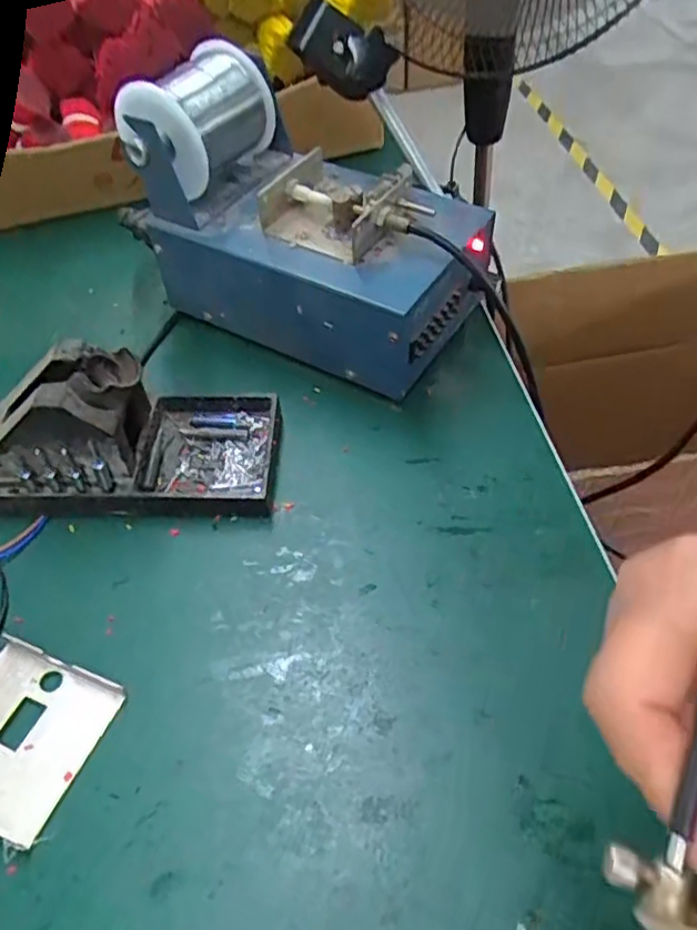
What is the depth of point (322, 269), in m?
0.373
